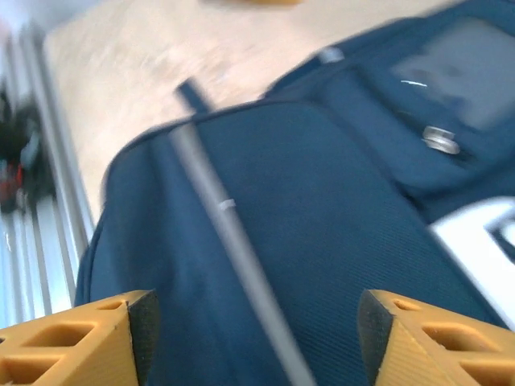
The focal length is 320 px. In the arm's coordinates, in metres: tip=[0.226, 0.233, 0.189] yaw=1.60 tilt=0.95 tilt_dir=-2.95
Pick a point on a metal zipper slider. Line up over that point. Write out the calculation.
Metal zipper slider: at (437, 138)
Going straight down, the gripper lands at: (312, 338)
Error right in the image ≈ 0.097 m
Error up in the image ≈ 0.111 m
Image right, in the arm's axes = (cos(yaw), sin(yaw)) = (cos(1.60), sin(1.60)) = (-0.029, 1.000)
Image up, in the arm's axes = (-sin(yaw), cos(yaw)) = (-1.000, -0.029)
Move = error right * image right + error up * image up = 0.097 * (-0.029, 1.000) + 0.111 * (-1.000, -0.029) = (-0.114, 0.094) m
Goal = tip + move = (0.226, 0.233) + (-0.114, 0.094) = (0.112, 0.327) m
Distance to move = sqrt((-0.114)^2 + 0.094^2) = 0.148 m
Lined up before the move (within 0.02 m)? 0.148 >= 0.02, so no
